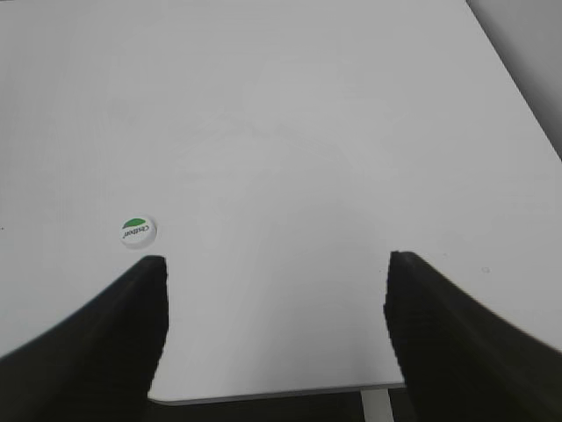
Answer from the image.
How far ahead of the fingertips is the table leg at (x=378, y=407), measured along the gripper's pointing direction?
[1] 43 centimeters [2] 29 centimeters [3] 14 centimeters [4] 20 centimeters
3

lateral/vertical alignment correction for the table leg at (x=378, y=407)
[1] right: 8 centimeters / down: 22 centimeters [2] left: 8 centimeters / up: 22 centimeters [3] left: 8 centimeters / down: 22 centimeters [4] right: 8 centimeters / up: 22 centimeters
1

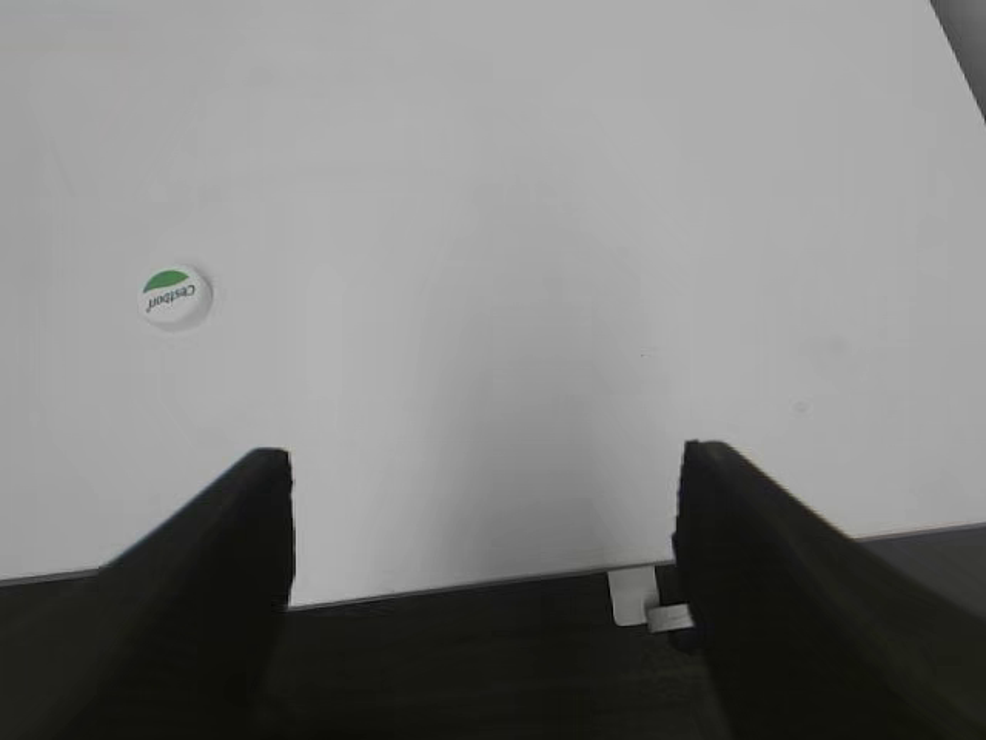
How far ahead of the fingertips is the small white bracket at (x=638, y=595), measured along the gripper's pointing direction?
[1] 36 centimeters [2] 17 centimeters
2

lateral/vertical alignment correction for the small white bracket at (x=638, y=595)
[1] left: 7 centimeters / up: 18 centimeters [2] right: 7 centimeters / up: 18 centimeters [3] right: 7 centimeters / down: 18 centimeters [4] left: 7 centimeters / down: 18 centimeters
3

